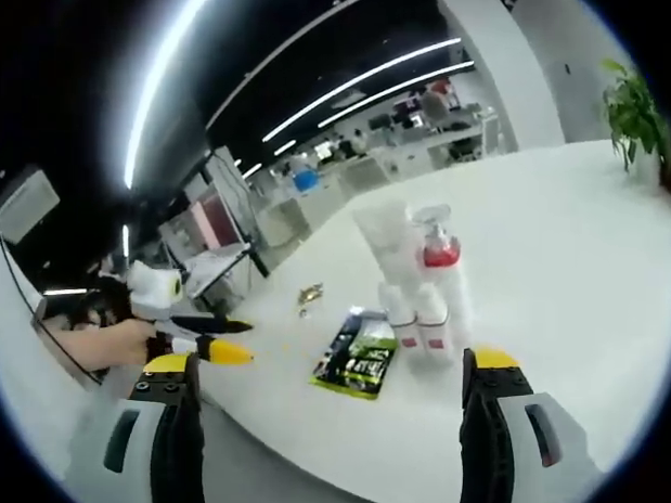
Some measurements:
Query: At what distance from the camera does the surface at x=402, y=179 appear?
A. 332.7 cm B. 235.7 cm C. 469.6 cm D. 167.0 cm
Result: B. 235.7 cm
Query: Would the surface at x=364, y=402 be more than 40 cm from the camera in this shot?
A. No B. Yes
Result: A. No
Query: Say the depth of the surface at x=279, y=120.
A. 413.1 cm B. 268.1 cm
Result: A. 413.1 cm
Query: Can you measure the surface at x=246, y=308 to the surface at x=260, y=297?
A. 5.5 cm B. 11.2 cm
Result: A. 5.5 cm
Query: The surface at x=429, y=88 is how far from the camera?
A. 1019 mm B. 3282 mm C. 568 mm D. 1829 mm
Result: B. 3282 mm
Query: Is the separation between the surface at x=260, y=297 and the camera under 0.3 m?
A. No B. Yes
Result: A. No
